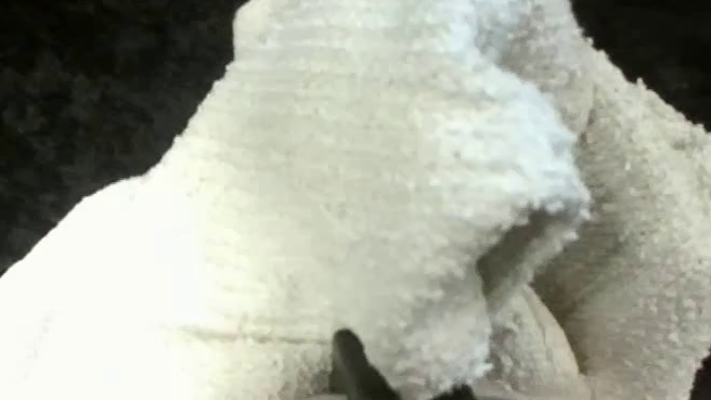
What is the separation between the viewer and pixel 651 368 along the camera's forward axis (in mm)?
171

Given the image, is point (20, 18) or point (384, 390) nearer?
point (384, 390)

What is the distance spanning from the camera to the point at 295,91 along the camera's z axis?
5.94 inches

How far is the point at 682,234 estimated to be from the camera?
163mm

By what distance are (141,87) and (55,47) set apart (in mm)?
26

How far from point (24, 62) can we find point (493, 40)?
0.421 ft

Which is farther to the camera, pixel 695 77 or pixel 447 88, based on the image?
pixel 695 77

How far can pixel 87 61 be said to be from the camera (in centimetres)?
20.7

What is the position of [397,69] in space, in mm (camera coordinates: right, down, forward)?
(7, -23, 146)

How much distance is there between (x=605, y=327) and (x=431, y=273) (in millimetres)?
50

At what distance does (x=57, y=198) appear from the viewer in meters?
0.211

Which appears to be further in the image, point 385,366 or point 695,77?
point 695,77

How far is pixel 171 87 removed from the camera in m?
0.205

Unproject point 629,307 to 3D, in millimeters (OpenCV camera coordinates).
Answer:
(55, 22, 168)

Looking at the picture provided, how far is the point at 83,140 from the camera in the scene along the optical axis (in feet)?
0.686

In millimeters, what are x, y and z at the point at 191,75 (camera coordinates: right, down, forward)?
(-42, -32, 204)

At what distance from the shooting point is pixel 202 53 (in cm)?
20.4

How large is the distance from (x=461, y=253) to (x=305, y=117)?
0.038 meters

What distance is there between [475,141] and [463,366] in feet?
0.129

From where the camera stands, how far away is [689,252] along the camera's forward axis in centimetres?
16.3
